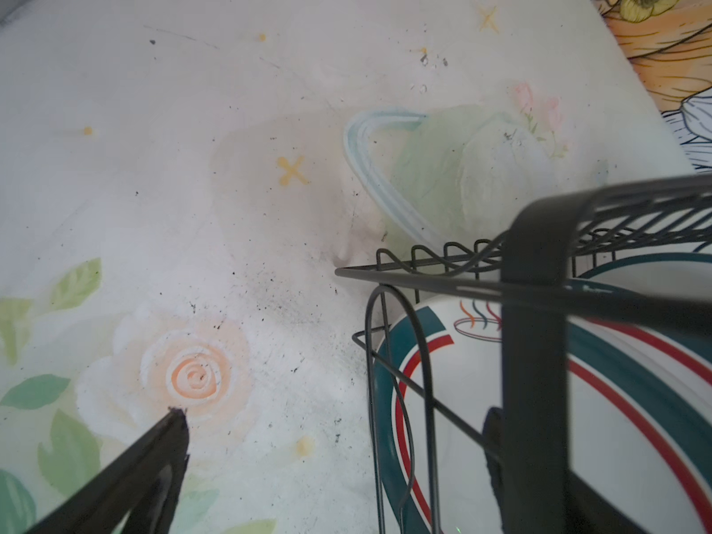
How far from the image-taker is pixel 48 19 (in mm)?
145

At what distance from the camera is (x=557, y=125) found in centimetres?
29.2

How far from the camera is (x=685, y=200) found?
136 mm

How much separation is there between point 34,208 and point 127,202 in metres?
0.042

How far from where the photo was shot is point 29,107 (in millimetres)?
143

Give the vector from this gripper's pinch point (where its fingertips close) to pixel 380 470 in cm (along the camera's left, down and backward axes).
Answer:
(-2.4, 8.9, -12.8)

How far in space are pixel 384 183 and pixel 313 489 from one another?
20.5 centimetres

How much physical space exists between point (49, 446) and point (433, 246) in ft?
0.852

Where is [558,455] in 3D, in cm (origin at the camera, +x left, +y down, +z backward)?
(-3.4, 3.0, -5.4)

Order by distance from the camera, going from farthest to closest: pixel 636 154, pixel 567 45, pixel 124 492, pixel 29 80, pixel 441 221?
pixel 636 154 > pixel 567 45 > pixel 441 221 > pixel 29 80 > pixel 124 492

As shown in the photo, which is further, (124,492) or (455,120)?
(455,120)

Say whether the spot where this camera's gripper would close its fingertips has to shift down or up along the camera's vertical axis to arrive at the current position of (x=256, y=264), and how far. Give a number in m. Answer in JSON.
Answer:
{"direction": "up", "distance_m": 0.050}

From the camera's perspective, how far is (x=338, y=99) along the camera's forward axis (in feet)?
0.681

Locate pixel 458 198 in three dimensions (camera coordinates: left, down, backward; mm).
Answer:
(-83, -53, -249)

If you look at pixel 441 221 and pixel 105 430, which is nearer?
pixel 105 430

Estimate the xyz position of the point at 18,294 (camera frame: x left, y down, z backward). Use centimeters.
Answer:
(17.3, 1.3, -14.3)

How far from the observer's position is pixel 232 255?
183 mm

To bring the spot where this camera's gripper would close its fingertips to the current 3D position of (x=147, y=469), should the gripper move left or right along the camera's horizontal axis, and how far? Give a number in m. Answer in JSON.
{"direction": "left", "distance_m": 0.042}

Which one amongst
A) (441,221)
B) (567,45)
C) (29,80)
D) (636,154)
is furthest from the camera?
(636,154)

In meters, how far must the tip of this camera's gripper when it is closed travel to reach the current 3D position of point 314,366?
0.112

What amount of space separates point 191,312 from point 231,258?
37 mm

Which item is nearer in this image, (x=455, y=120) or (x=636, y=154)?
(x=455, y=120)

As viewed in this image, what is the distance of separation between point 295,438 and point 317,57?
241mm

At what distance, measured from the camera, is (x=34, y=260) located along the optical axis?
14.5 cm

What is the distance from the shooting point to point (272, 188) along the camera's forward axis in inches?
7.53

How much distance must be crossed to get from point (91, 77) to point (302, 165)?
123 mm

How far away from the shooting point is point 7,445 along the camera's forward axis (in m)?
0.143
